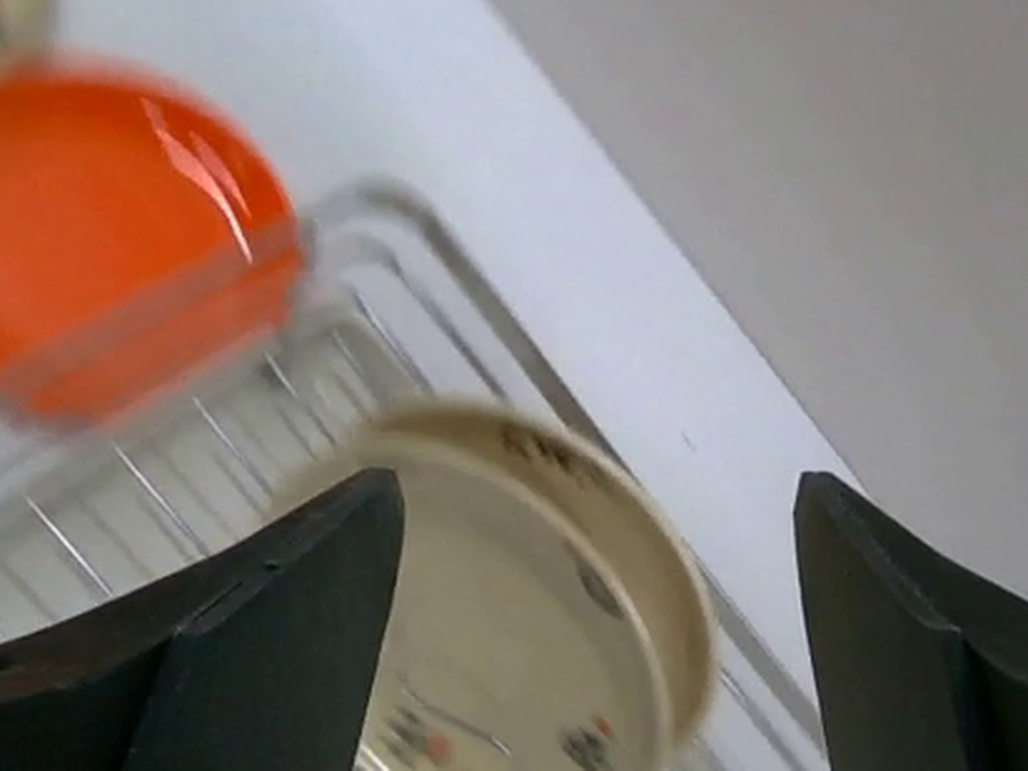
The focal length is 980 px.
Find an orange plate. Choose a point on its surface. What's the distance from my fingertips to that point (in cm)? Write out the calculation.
Where the fingertips would meet: pixel (594, 495), depth ≈ 14.9 cm
Orange plate: pixel (81, 238), depth ≈ 39.1 cm
Ahead = object depth − fingertip depth = 39.1 − 14.9 = 24.2 cm
Right of the fingertips ≈ -21.6 cm
Down from the fingertips ≈ -7.2 cm
Straight-line distance = √(ahead² + right² + down²) = √(24.2² + (-21.6)² + (-7.2)²) = 33.2 cm
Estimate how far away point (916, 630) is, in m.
0.089
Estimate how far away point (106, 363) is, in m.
0.379
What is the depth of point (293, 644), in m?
0.105
